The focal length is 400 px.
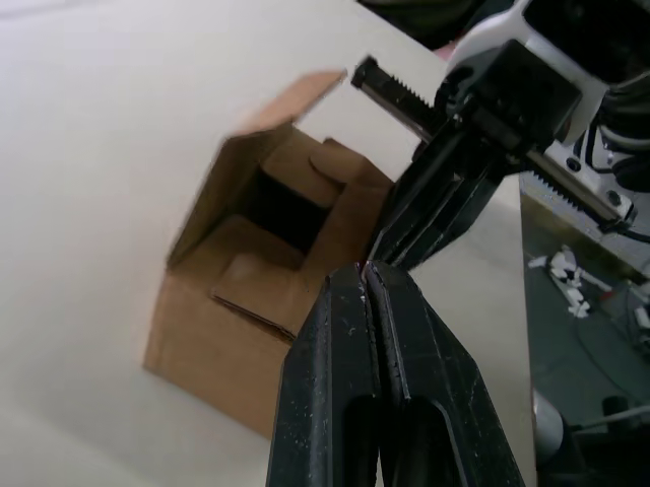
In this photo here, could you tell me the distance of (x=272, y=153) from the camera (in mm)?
170

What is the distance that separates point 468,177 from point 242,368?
0.104 m

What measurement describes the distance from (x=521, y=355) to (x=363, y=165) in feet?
0.552

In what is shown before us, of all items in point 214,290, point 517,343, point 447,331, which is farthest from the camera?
point 517,343

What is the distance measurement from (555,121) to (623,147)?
20.9 cm

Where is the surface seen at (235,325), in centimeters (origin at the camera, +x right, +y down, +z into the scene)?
(-2.9, 2.6, 12.6)

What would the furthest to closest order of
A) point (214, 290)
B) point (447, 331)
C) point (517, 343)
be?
1. point (517, 343)
2. point (214, 290)
3. point (447, 331)

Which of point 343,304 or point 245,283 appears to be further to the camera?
point 245,283

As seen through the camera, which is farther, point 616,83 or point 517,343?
point 517,343

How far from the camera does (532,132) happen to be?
0.443 ft

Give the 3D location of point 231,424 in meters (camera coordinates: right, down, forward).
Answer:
(-0.037, 0.072, 0.157)

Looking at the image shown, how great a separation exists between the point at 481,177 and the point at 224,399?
0.125 meters

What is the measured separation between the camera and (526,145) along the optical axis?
137mm

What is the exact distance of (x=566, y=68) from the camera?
135 mm

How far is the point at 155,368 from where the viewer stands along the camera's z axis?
0.151 metres

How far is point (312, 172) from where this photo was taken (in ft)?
0.563

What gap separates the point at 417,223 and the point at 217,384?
9.2cm

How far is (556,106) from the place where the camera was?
135mm

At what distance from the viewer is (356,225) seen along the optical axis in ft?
0.490

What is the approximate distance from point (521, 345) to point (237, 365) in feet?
0.664

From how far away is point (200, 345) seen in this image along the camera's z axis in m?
0.135

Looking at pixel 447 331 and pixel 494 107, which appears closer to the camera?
pixel 447 331

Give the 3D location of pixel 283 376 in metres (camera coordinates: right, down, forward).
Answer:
(-0.006, 0.021, 0.062)
